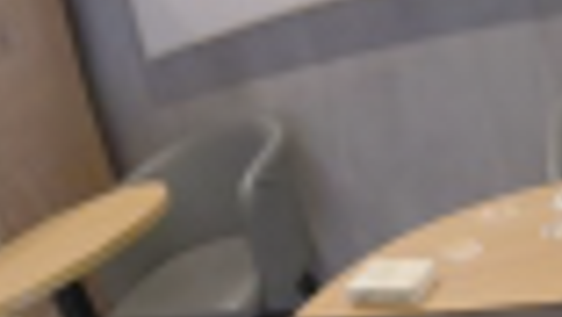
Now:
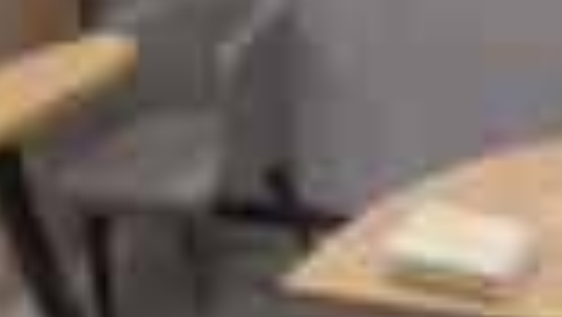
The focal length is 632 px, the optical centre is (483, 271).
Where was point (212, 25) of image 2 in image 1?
[229, 162]
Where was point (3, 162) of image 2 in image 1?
[74, 296]
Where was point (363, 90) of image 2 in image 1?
[369, 198]
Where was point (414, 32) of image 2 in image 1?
[401, 141]
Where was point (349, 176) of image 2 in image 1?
hidden
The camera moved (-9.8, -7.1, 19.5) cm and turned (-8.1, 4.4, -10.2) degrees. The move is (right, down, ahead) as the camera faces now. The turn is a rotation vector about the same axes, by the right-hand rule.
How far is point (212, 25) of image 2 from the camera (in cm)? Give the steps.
Match in image 1: (229, 162)
Lens distortion: too large to triangulate
Depth by eye ≈ 142.8 cm
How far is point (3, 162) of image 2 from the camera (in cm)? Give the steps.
Match in image 1: (74, 296)
Lens distortion: too large to triangulate
Depth by eye ≈ 74.6 cm
